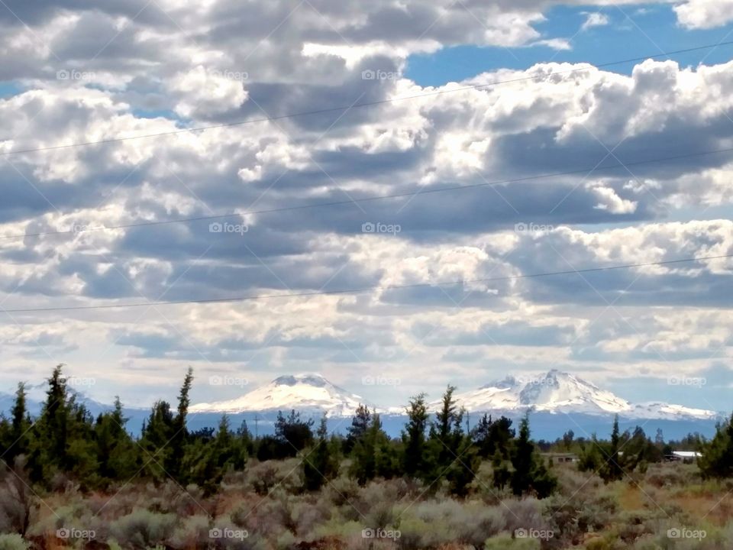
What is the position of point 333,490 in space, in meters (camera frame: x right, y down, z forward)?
(-1.19, 7.71, 39.69)

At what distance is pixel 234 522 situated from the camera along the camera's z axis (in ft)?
102

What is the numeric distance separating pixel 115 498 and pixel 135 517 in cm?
841

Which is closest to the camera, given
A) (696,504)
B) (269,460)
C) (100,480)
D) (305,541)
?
(305,541)

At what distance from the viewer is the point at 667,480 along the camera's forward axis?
4897 centimetres

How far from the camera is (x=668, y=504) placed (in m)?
35.1

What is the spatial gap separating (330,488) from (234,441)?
1253 centimetres

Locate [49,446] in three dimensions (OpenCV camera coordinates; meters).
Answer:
(-13.45, 7.27, 46.91)

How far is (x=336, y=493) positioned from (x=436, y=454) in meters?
6.69

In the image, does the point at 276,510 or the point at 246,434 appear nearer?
the point at 276,510

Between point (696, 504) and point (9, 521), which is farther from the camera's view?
point (696, 504)

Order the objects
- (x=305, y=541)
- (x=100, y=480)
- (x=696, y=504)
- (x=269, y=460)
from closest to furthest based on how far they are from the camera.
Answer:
(x=305, y=541) < (x=696, y=504) < (x=100, y=480) < (x=269, y=460)

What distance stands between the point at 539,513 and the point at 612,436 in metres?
21.3

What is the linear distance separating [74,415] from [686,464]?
33.1 metres

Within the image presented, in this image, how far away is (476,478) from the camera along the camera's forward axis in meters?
43.7

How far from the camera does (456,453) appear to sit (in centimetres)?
4472

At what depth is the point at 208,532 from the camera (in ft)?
92.7

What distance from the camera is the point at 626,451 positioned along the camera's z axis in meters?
51.4

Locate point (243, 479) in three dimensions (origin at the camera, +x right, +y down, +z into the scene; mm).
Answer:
(-5271, 8786, 47594)

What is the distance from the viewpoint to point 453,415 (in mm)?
44844

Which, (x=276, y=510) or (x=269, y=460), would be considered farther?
(x=269, y=460)

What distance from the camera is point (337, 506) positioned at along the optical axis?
36125 mm

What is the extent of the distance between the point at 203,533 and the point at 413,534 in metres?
5.45
